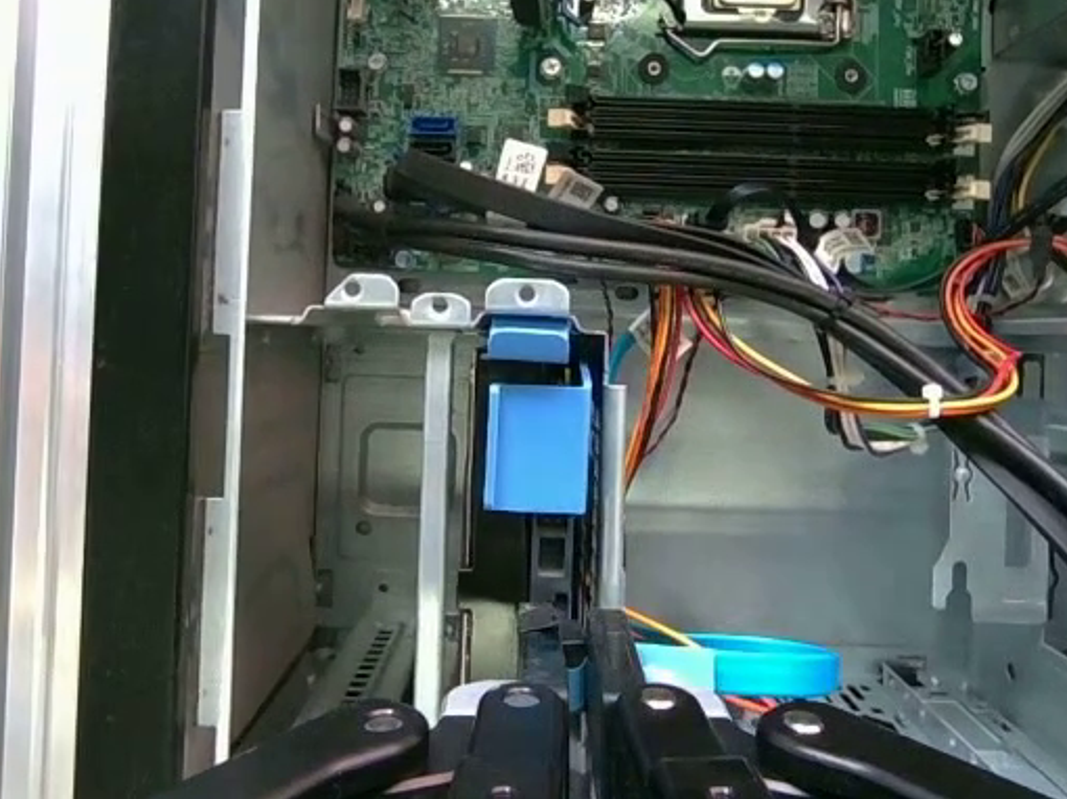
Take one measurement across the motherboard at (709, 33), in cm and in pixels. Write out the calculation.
True span ≈ 24.4 cm
Edges: (342, 20), (981, 44)
Span in pixels = √((981 - 342)² + (44 - 20)²) = 639 px
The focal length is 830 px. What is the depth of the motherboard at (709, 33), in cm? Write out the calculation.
Depth = focal length × true span / span in pixels = 830 × 24.4 / 639 = 31.7 cm
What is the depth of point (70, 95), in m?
0.333
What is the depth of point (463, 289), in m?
0.312
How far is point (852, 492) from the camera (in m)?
0.324
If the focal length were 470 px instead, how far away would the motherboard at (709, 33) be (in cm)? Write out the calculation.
Depth = focal length × true span / span in pixels = 470 × 24.4 / 639 = 17.9 cm
